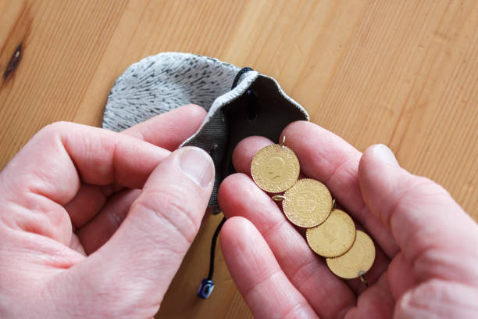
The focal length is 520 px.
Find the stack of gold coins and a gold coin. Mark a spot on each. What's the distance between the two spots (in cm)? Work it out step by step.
Stack of gold coins: at (313, 212), depth ≈ 19.1 cm
Gold coin: at (307, 202), depth ≈ 19.1 cm
Gap in the image plane ≈ 0.4 cm
Depth gap = 19.1 - 19.1 = 0.0 cm
Straight-line distance = √(gap in the image plane² + depth gap²) = √(0.4² + 0.0²) = 0.4 cm
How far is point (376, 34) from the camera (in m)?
0.211
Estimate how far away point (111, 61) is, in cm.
21.6
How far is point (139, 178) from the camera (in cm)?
18.1
